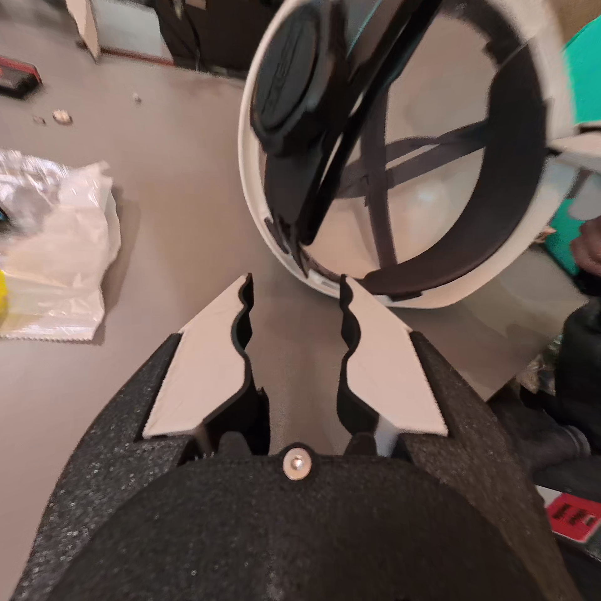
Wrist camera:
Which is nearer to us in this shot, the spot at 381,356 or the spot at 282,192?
The spot at 381,356, by the look of it.
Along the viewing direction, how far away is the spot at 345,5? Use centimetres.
Maybe 9 cm.
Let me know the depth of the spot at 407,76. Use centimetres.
About 20 cm.
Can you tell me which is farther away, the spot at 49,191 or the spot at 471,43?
Looks like the spot at 49,191.
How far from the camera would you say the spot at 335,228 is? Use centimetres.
That's 24 cm.
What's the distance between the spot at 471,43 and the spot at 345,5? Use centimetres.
About 14 cm apart.
